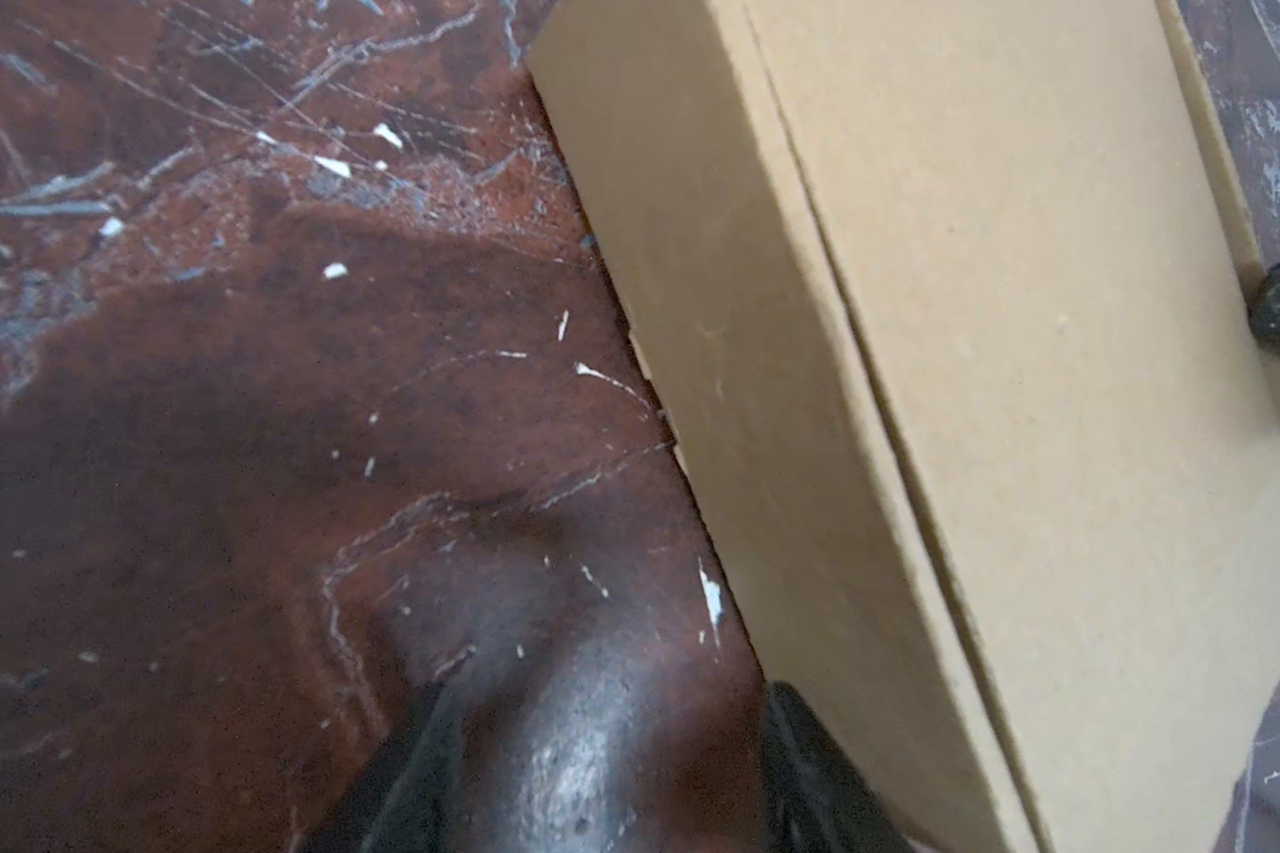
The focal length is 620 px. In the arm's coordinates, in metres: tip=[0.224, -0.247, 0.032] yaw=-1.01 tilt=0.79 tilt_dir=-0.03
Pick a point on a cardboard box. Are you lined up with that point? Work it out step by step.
Cardboard box: at (866, 71)
Where the gripper would land if it went straight down: (551, 675)
Error right in the picture ≈ 0.028 m
Error up in the picture ≈ 0.091 m
Picture right, in the arm's axes = (cos(yaw), sin(yaw)) = (cos(-1.01), sin(-1.01)) = (0.532, -0.847)
Picture up, in the arm's axes = (-sin(yaw), cos(yaw)) = (0.847, 0.532)
Move = error right · picture right + error up · picture up = 0.028 · (0.532, -0.847) + 0.091 · (0.847, 0.532) = (0.092, 0.025) m
Goal = tip + move = (0.224, -0.247) + (0.092, 0.025) = (0.316, -0.222) m
Distance to move = √(0.092² + 0.025²) = 0.095 m
Lined up (within 0.02 m)? 0.095 ≥ 0.02, so no
